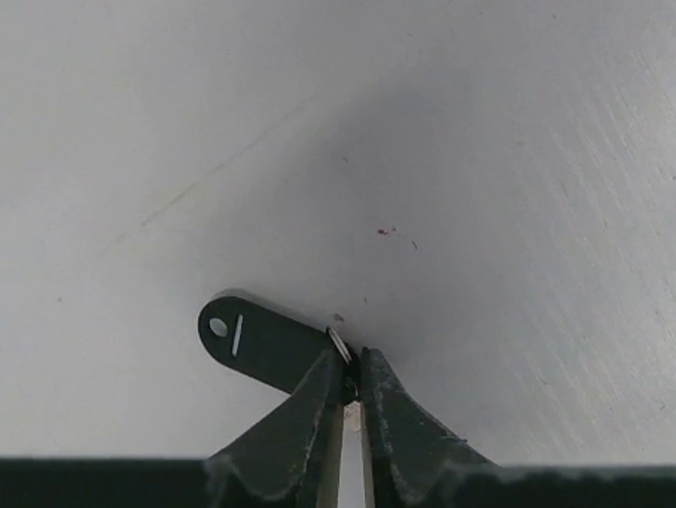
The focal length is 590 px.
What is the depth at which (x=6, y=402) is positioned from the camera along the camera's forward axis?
21.8 centimetres

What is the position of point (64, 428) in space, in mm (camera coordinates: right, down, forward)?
(-99, 63, 210)

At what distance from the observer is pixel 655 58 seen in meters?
0.11

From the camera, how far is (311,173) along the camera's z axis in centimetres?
14.1

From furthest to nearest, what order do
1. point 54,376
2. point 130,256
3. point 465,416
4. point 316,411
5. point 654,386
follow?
point 54,376
point 130,256
point 465,416
point 654,386
point 316,411

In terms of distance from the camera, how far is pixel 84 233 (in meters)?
0.18

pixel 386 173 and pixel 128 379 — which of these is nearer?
pixel 386 173

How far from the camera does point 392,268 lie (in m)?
0.14

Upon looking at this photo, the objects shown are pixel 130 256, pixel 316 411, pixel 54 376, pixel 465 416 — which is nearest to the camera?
pixel 316 411

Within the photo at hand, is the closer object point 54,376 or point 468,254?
point 468,254

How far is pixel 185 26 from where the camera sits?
0.14 m

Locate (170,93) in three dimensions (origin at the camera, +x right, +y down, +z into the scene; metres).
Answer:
(-0.042, -0.040, 0.149)

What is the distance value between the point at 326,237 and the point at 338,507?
7.6 centimetres

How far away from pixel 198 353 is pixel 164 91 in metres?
0.07

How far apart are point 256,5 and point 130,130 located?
0.162 ft

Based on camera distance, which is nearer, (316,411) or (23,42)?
(316,411)

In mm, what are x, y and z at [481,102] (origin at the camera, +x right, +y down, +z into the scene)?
(30, -31, 122)

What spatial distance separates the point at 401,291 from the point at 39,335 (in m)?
0.13

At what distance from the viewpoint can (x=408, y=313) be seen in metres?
0.14

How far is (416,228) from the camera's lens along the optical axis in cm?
13.6

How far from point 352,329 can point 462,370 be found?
30 mm

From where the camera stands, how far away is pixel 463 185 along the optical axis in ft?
0.42

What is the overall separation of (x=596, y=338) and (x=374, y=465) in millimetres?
76
